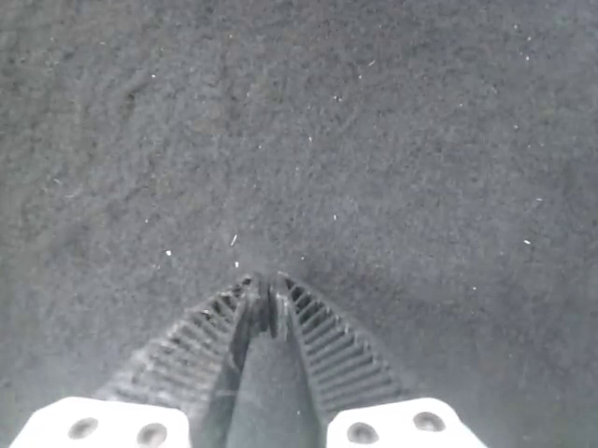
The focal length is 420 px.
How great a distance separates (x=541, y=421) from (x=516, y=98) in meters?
0.11

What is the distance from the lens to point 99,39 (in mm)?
151

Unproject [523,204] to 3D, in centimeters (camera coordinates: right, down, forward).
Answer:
(7.9, -0.5, 14.5)

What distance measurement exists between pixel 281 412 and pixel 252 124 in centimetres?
9.8

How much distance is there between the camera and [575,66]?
0.466 ft

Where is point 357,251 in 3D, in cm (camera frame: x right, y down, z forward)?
(2.2, 1.1, 14.4)

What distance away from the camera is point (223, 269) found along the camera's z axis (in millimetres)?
142

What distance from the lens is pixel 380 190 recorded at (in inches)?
5.69

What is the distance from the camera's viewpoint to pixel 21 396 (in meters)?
0.14

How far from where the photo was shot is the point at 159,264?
0.470 feet

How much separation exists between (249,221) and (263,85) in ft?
0.16

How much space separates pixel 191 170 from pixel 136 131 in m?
0.02

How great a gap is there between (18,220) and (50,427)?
9.8 centimetres

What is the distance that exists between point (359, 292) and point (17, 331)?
116 mm

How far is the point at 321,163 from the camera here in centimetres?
14.4

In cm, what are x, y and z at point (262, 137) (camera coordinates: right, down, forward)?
(-1.1, -2.8, 14.6)

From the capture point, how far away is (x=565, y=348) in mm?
142

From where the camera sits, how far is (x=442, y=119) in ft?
0.48
